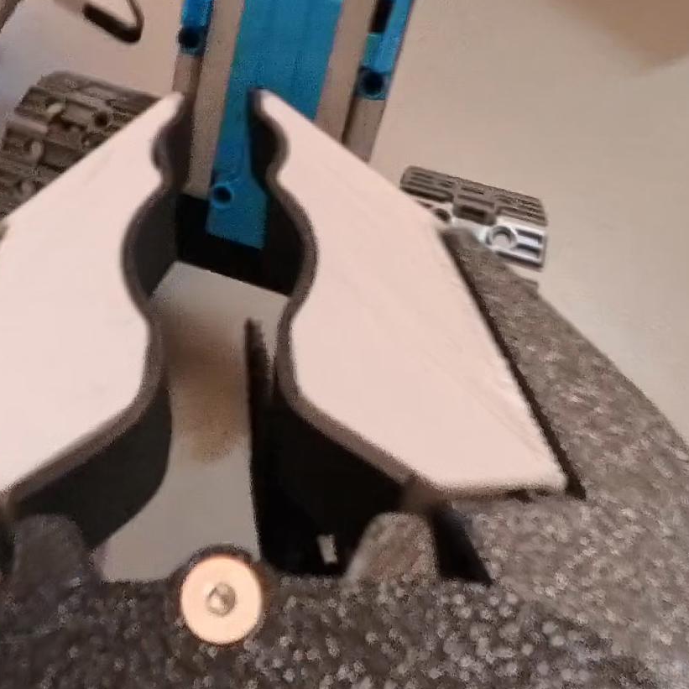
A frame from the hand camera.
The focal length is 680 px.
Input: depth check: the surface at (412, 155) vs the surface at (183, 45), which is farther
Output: the surface at (412, 155)
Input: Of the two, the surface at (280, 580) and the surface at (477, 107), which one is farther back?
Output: the surface at (477, 107)
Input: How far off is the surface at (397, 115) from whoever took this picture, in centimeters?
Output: 30.9 centimeters
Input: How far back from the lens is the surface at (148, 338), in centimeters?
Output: 7.8 centimeters
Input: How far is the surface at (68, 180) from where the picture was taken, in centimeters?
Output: 9.6 centimeters
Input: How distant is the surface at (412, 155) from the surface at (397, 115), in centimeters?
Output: 2.5 centimeters
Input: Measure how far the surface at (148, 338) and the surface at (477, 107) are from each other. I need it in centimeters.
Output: 27.8 centimeters
